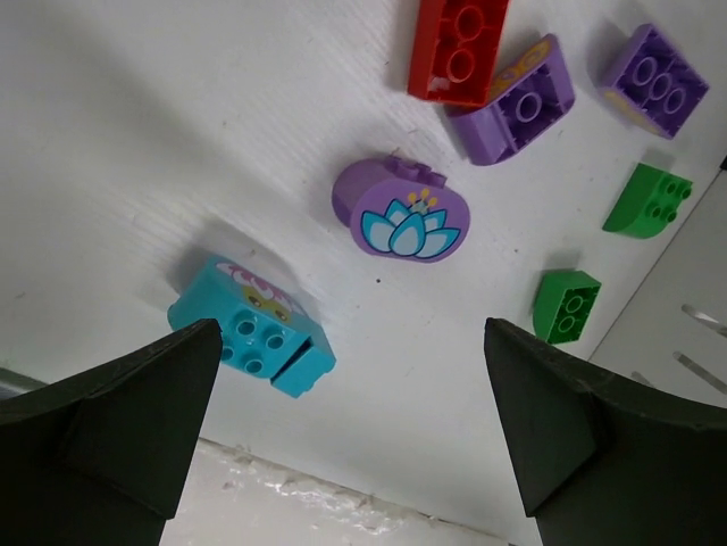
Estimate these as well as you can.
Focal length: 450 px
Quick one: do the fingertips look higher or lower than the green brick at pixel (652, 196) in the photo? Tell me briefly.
The fingertips are lower in the photo.
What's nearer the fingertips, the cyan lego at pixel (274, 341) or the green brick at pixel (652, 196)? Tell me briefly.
The cyan lego.
